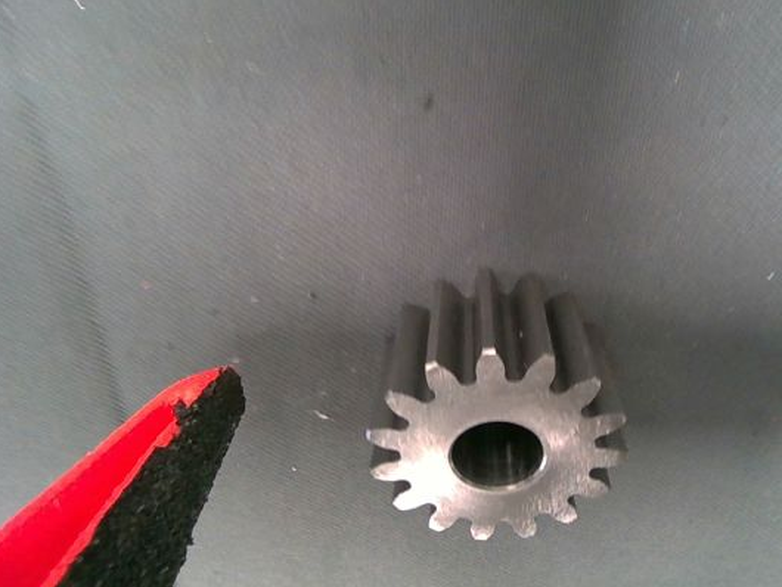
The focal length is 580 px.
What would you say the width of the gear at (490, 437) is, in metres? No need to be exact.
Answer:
0.04 metres, roughly.
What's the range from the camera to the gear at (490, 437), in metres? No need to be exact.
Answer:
0.10 metres or so.
